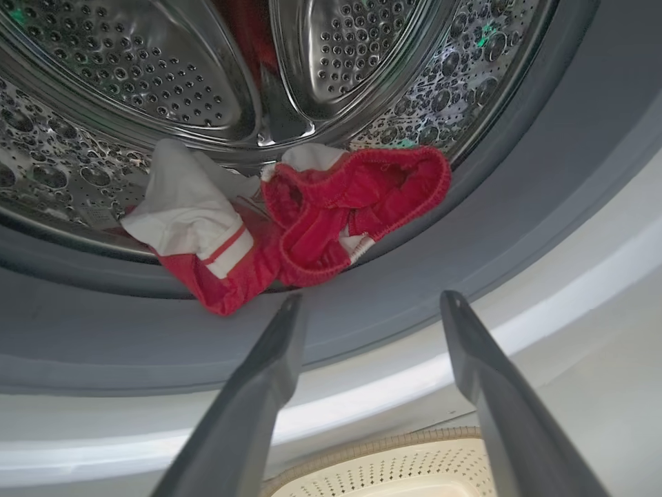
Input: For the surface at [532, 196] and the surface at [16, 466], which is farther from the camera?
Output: surface at [16, 466]
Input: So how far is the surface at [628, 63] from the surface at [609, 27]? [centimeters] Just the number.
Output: 1.4
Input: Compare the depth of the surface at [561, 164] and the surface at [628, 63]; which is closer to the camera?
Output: surface at [628, 63]
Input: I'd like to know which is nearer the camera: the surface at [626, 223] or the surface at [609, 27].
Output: surface at [609, 27]
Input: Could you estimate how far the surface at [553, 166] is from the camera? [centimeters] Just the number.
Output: 12.4
